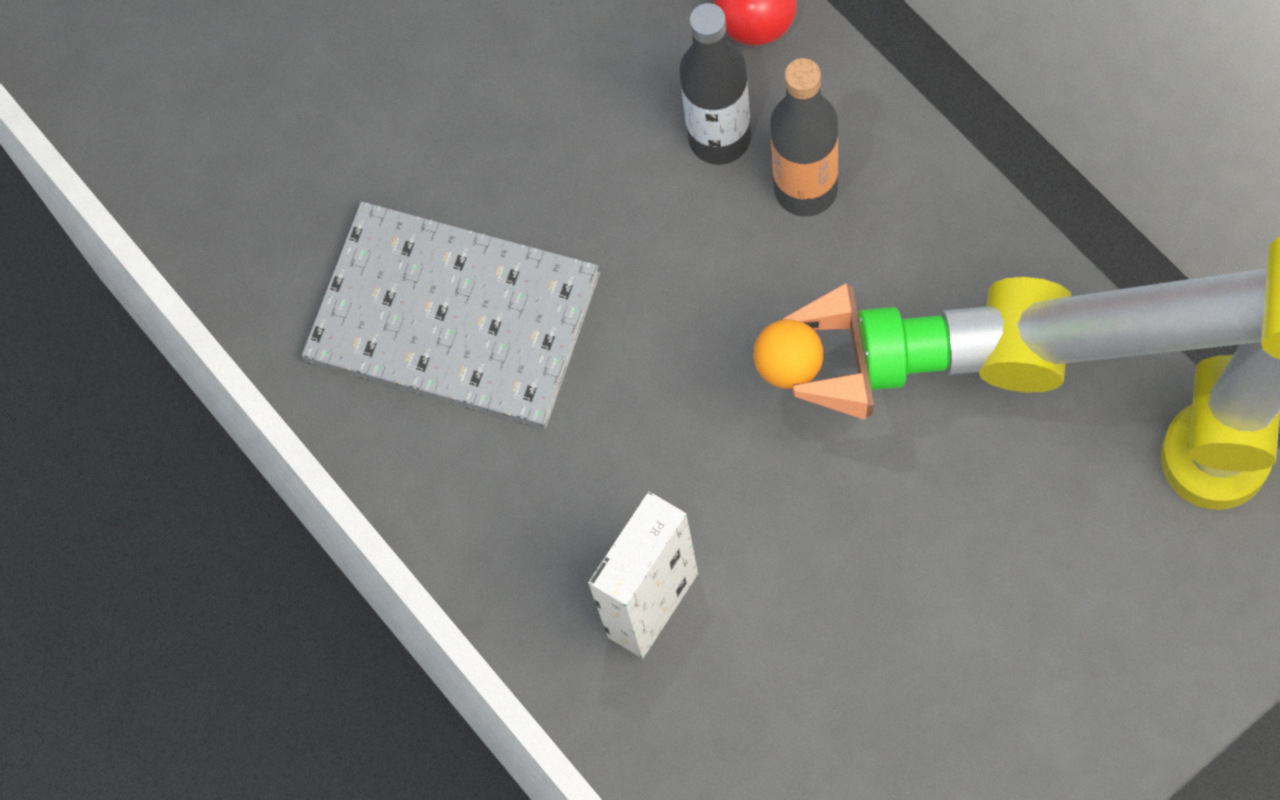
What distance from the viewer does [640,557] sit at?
6.547 ft

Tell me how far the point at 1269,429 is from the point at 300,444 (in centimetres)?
81.9

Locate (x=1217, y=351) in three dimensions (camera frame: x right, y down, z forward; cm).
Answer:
(71.4, -6.0, 302.7)

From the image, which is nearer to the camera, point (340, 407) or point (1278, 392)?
point (1278, 392)

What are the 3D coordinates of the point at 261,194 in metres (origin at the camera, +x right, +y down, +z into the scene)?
(-0.362, -0.196, 2.338)

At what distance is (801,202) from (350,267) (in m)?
0.425

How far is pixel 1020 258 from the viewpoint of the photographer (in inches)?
88.88

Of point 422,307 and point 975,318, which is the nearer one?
point 975,318

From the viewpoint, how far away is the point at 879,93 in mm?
2325

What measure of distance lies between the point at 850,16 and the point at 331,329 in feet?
3.910

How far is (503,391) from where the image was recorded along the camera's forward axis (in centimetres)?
223.3

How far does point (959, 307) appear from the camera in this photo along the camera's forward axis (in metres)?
2.246

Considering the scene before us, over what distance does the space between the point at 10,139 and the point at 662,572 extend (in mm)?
841

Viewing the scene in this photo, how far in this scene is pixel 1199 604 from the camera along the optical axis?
2136mm

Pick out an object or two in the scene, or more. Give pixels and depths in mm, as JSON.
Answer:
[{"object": "bottle", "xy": [804, 143], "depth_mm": 2149}, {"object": "box", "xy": [645, 575], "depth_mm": 1991}]

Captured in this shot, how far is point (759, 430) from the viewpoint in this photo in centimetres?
222.1

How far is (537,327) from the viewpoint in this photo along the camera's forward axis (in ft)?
7.387
